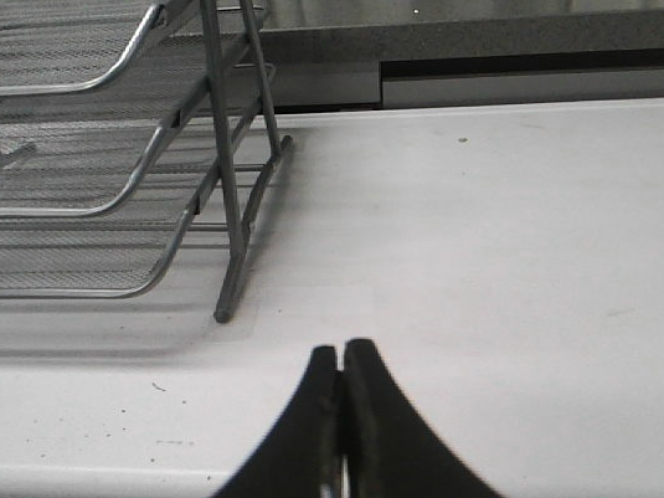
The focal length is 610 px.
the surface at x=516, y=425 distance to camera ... 0.31 m
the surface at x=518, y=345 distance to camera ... 0.36 m
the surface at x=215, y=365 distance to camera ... 0.37 m
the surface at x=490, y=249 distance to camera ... 0.44 m
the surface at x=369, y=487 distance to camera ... 0.07 m
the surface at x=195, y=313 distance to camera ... 0.41 m
